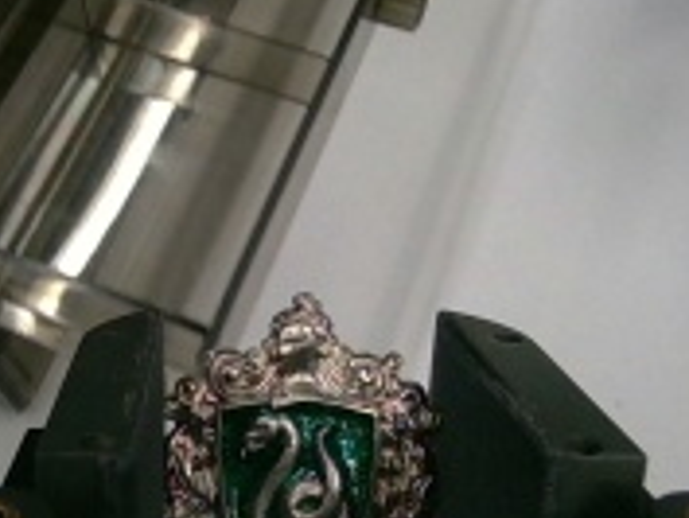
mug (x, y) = Not found
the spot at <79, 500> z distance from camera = 0.07 metres
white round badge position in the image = Not in this picture
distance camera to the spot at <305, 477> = 0.08 metres
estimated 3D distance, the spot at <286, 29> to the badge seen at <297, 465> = 0.26 metres
